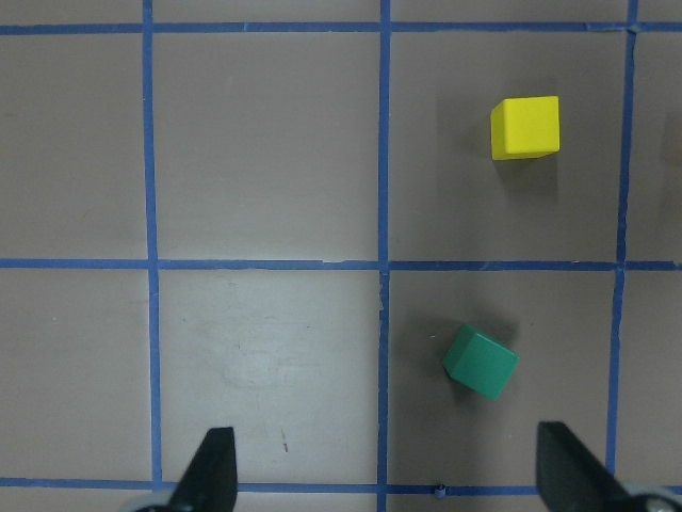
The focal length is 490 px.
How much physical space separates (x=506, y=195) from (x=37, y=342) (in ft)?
1.68

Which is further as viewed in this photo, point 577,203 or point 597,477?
point 577,203

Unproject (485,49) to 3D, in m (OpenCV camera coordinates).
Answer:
(0.141, -0.208, 0.493)

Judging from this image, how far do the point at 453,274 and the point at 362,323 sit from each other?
4.19 inches

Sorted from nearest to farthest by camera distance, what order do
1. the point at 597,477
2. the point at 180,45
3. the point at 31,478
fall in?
the point at 597,477 → the point at 180,45 → the point at 31,478

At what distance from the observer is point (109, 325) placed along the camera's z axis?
519 millimetres

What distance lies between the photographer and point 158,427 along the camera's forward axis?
52.6 centimetres

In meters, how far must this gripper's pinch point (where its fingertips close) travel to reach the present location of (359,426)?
0.38

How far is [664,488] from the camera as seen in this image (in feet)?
1.71

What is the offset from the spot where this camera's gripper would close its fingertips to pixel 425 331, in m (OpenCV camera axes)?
(0.073, 0.019, 0.353)

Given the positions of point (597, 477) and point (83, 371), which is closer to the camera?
point (597, 477)

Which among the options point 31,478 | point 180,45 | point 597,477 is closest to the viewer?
point 597,477

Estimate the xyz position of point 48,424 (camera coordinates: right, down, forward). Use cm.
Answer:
(-31.6, 17.8, 52.8)

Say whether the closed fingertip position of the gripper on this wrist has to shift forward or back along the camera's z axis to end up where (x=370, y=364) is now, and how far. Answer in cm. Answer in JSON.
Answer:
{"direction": "forward", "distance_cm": 35.7}

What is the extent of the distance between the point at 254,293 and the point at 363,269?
0.384ft

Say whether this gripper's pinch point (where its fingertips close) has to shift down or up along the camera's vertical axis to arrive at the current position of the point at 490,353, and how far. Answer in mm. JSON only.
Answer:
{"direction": "down", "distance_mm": 32}

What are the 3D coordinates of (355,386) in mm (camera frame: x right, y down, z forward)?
(12, 135, 519)

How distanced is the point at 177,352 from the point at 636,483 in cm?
50.5

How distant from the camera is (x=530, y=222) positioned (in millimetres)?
504

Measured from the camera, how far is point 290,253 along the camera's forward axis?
511mm

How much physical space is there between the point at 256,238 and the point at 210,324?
0.10 metres

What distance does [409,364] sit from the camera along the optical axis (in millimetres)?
516

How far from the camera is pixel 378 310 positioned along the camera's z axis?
513mm

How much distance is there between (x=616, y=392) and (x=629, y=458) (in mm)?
73

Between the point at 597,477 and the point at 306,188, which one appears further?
the point at 306,188

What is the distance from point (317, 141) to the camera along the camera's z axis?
19.79 inches

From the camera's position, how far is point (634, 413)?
516mm
